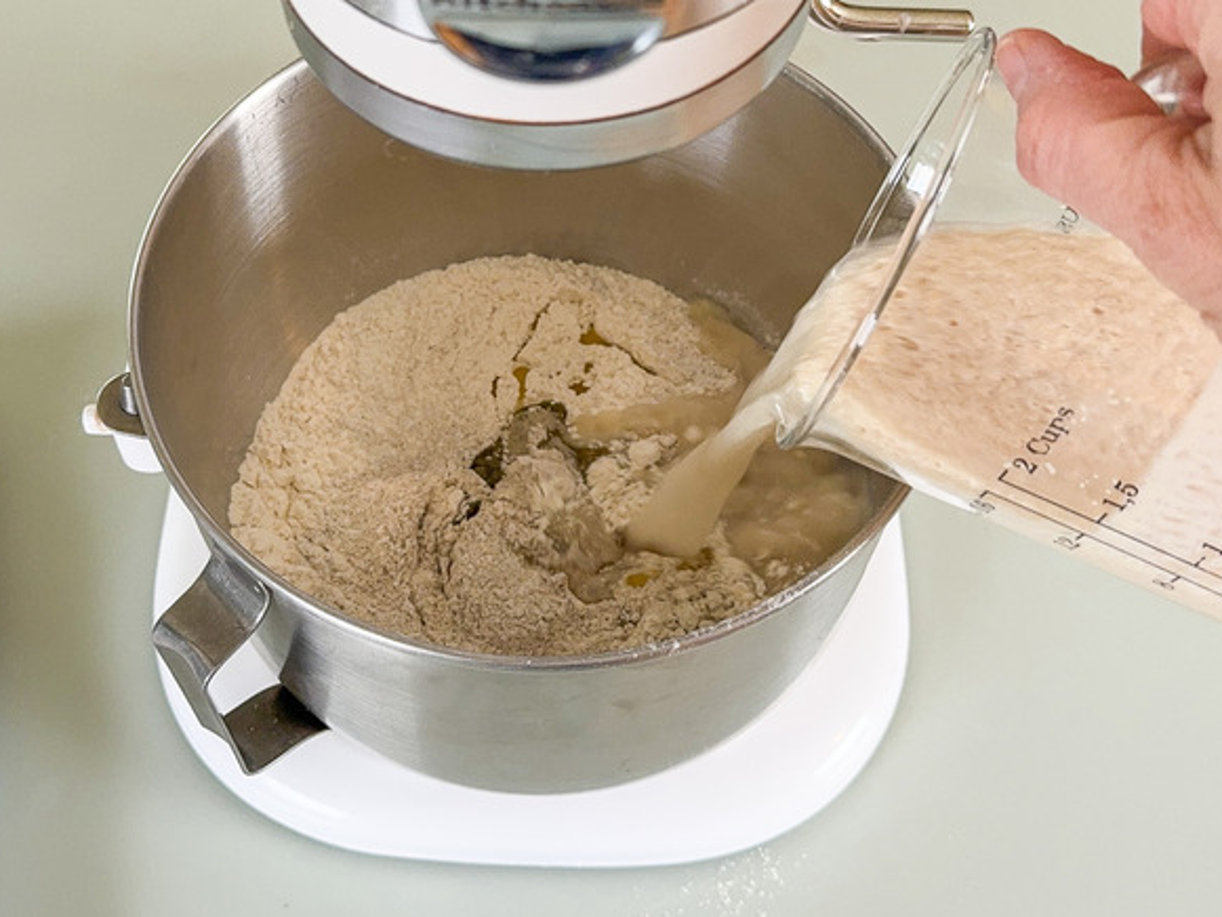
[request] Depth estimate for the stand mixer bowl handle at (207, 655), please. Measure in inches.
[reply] 23.0 in
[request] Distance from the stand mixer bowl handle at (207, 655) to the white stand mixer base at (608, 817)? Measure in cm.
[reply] 14.3 cm
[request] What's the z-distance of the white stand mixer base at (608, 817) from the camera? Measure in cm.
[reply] 65.7 cm
